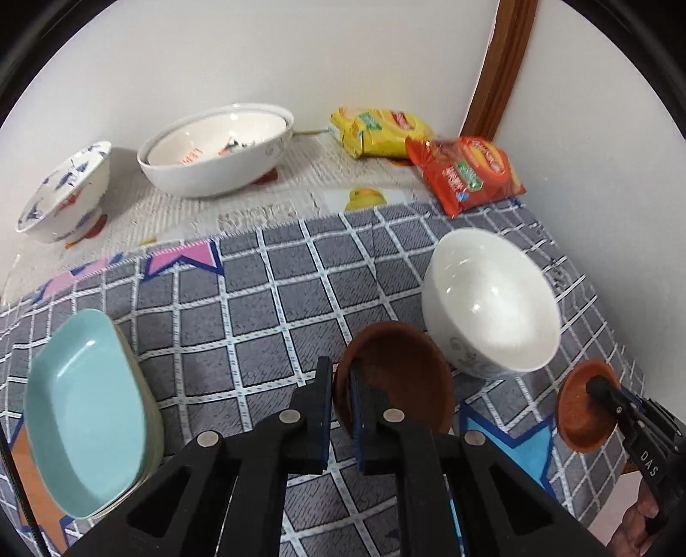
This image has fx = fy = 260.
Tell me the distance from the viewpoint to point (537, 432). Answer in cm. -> 15.6 centimeters.
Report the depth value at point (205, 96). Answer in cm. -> 26.6 centimeters.
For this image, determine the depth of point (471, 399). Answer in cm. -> 17.4 centimeters.
